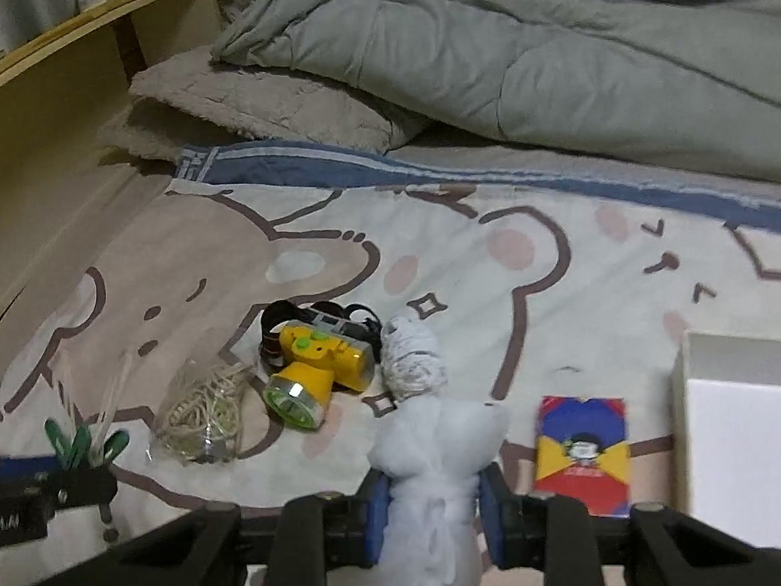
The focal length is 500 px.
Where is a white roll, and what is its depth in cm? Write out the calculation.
Position in the image: (415, 358)
Edge pixels: (380, 365), (440, 349)
Size in pixels = √((440 − 380)² + (365 − 349)²) = 62 px
Real size ≈ 4.5 cm
Depth = focal length × real size / size in pixels = 500 × 4.5 / 62 = 36.3 cm
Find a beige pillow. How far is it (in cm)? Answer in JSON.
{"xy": [254, 101], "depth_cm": 57.0}
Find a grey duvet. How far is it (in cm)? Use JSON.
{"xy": [595, 54], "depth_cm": 57.2}
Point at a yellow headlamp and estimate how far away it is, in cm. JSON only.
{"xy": [318, 369], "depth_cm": 36.2}
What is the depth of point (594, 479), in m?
0.293
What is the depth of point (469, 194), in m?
0.494
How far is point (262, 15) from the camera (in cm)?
51.0
